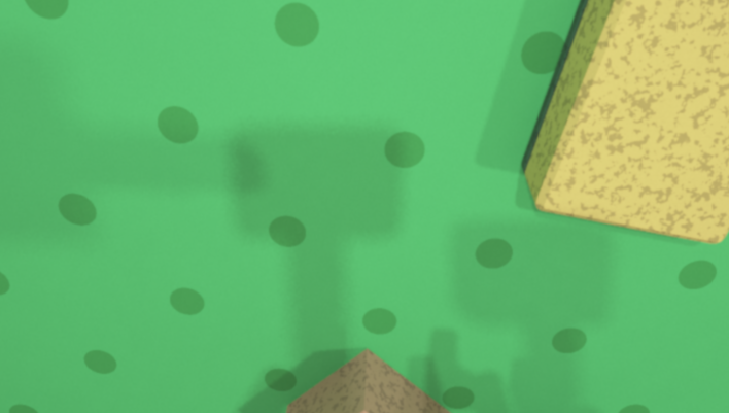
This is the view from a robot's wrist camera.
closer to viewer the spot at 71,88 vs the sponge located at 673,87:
the sponge located at 673,87
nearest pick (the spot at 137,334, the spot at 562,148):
the spot at 562,148
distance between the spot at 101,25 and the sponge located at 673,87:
16.8 cm
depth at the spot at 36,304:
25.7 cm
